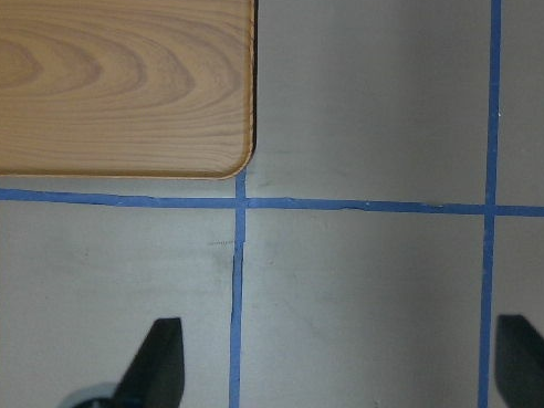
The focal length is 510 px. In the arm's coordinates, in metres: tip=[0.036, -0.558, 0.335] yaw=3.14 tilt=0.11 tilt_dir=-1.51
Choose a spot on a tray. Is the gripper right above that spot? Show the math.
Tray: pixel (95, 60)
Going straight down, the gripper lands at: (311, 204)
Error right in the image ≈ -0.208 m
Error up in the image ≈ 0.143 m
Image right, in the arm's axes = (cos(yaw), sin(yaw)) = (cos(3.14), sin(3.14)) = (-1.000, 0.002)
Image up, in the arm's axes = (-sin(yaw), cos(yaw)) = (-0.002, -1.000)
Move = error right * image right + error up * image up = -0.208 * (-1.000, 0.002) + 0.143 * (-0.002, -1.000) = (0.208, -0.143) m
Target = tip + move = (0.036, -0.558) + (0.208, -0.143) = (0.244, -0.701) m
Length of the move = sqrt(0.208^2 + (-0.143)^2) = 0.252 m
Lined up (within 0.02 m)? 0.252 >= 0.02, so no
